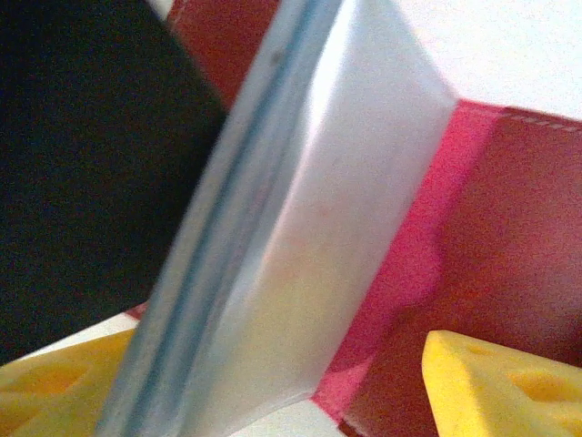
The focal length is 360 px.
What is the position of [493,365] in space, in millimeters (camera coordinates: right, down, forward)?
(41, 30, 71)

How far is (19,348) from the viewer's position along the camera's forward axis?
50 millimetres

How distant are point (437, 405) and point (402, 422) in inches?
0.85

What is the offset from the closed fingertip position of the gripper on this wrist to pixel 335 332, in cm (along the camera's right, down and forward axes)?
(1.2, 0.0, 1.0)

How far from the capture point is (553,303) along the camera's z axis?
0.285 ft

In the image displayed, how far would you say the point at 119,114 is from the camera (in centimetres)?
4.1

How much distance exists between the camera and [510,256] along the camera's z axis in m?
0.092

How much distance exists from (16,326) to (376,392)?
0.305ft

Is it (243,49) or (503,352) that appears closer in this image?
(503,352)

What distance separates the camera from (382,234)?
10.1 cm

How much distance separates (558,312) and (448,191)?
0.130 ft

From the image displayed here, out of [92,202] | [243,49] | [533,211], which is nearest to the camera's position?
[92,202]

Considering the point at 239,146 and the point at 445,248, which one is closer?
the point at 239,146

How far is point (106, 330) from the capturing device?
120 millimetres

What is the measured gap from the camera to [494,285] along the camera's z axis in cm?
9.3

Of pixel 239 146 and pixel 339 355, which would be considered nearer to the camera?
pixel 239 146

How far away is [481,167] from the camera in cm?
9.7

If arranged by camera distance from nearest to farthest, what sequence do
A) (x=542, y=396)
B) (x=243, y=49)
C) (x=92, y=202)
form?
(x=92, y=202) < (x=542, y=396) < (x=243, y=49)

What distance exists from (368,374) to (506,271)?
0.049 m

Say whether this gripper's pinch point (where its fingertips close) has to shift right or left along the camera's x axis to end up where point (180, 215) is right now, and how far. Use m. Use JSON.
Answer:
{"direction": "left", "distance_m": 0.020}

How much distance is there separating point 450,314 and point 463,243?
0.78 inches

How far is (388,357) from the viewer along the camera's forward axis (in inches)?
4.10

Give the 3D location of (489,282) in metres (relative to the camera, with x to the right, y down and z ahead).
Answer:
(0.053, 0.017, 0.094)

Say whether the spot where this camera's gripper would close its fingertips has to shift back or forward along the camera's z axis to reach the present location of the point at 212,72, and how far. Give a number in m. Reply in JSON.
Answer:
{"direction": "forward", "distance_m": 0.028}

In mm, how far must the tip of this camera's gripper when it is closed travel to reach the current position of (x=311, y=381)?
21

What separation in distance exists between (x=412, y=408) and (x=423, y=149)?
0.240 ft

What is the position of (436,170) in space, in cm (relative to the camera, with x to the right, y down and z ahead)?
(4.2, -1.4, 10.3)
